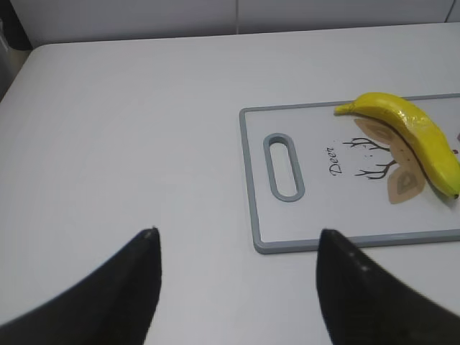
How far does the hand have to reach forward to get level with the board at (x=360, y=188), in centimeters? 27.5 cm.
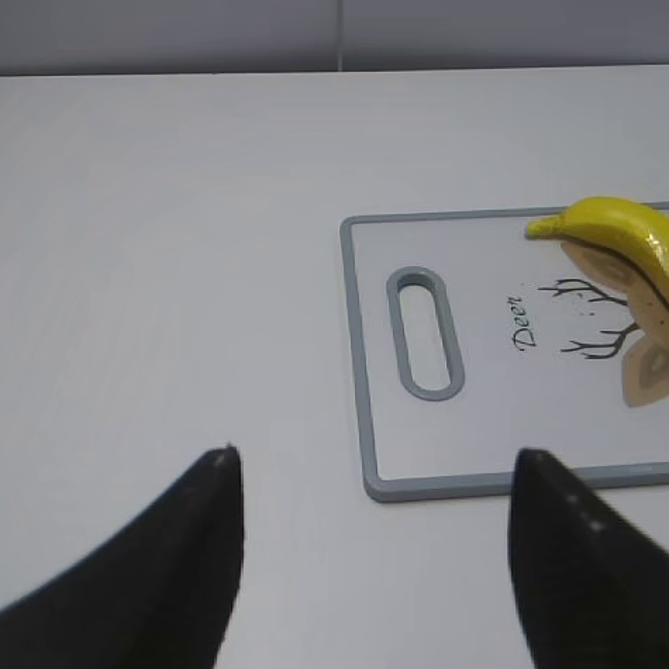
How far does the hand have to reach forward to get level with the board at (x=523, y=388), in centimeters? 27.3 cm.
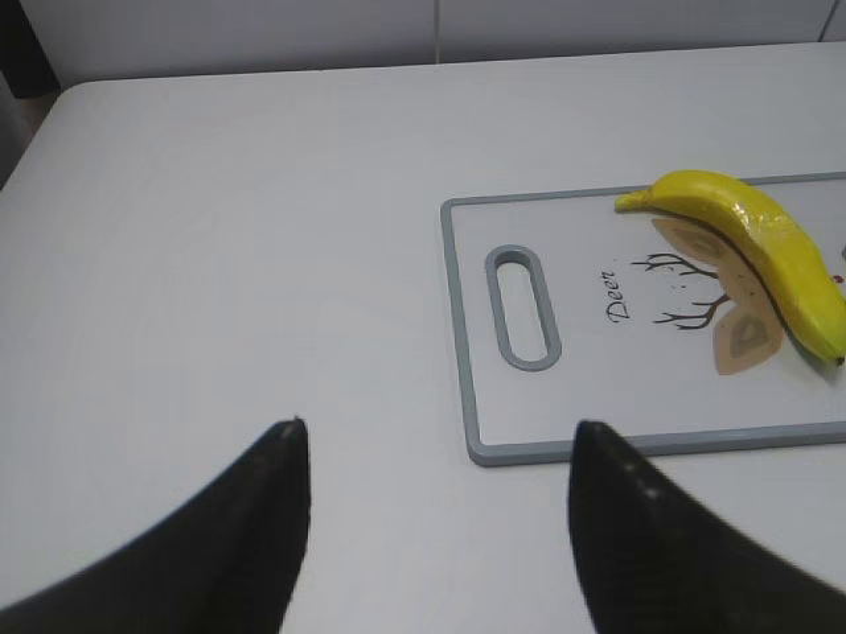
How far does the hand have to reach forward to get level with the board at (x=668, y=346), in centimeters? 27.5 cm.
